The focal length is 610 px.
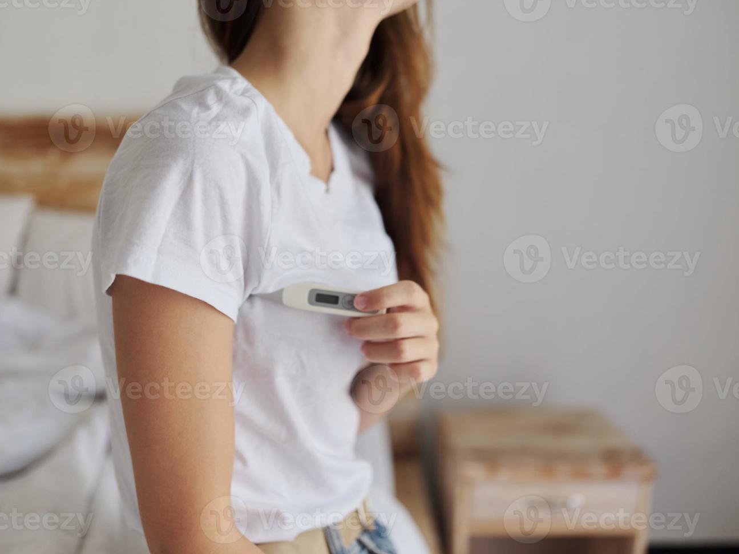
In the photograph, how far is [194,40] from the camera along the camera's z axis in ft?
5.54

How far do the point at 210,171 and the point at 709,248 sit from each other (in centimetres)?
166

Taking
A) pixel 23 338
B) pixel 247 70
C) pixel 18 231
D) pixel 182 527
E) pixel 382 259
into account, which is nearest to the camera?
pixel 182 527

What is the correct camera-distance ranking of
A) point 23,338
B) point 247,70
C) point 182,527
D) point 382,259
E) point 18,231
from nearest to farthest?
point 182,527 → point 247,70 → point 382,259 → point 23,338 → point 18,231

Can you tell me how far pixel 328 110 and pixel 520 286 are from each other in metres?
1.19

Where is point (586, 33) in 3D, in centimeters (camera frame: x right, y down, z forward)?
(60, -67, 166)

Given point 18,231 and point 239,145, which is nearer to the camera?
point 239,145

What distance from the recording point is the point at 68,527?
0.83 m

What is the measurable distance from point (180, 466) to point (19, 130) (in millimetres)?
1590

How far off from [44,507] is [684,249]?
5.54ft

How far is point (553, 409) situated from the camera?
1.82m

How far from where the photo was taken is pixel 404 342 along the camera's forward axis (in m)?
0.71

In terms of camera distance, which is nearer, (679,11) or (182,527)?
(182,527)

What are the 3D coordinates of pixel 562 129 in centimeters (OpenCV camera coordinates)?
(54, -42, 171)

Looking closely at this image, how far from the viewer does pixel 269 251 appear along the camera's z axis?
1.88ft

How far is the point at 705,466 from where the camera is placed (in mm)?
1849

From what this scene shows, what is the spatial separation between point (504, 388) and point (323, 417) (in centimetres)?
131

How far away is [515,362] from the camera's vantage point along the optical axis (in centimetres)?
184

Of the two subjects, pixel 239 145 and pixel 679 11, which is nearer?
pixel 239 145

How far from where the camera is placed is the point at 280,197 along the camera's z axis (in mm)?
586

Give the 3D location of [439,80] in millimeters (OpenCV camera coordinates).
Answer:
(198, -556, 1710)

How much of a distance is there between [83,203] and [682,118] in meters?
1.71

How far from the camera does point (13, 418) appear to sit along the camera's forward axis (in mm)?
1024
